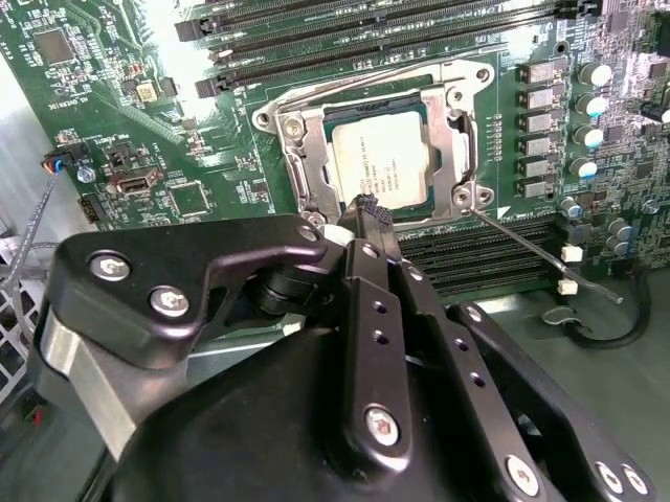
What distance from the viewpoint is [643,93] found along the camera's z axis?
0.175 metres

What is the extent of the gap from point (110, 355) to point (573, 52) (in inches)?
7.59

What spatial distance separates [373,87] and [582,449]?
0.467 ft

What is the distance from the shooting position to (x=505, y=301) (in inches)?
9.06

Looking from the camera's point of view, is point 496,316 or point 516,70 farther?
point 496,316

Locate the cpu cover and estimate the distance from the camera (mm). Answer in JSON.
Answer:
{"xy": [459, 145], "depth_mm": 171}

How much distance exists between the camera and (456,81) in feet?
0.551

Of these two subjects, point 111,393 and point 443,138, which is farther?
point 443,138

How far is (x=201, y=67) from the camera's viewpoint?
0.167 meters

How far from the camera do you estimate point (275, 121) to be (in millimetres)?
177

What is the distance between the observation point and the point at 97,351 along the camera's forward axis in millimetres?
70

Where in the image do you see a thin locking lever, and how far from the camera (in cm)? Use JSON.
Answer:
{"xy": [514, 236], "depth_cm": 20.6}

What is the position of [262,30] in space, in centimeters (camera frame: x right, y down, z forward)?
(-2.7, -8.3, 15.8)

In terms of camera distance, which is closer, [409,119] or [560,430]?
[560,430]

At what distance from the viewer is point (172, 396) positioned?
0.069 metres

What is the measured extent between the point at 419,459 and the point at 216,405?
3.5cm

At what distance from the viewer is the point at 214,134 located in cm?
18.2

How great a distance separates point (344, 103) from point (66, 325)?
129 millimetres

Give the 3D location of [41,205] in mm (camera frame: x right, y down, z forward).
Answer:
(-111, -16, 155)
